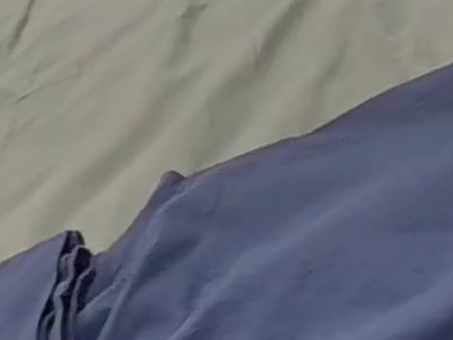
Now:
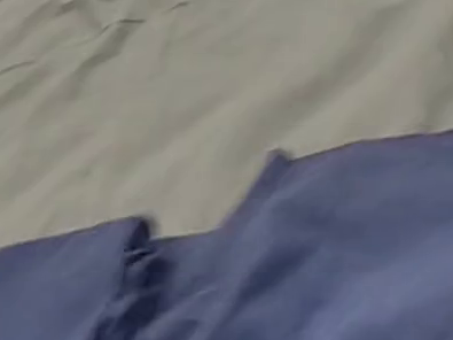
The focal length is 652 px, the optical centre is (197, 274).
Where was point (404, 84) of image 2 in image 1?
[177, 148]
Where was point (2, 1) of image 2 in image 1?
out of view
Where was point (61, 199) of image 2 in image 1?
out of view
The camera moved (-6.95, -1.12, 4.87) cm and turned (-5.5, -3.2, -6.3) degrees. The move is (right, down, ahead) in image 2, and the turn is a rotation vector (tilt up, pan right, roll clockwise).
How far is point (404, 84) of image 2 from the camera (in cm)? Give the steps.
In image 1: (177, 148)
Lens distortion: too large to triangulate
Depth by eye ≈ 25.4 cm
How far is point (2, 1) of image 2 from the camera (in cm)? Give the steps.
In image 1: out of view, so can't triangulate
Depth by eye ≈ 50.5 cm
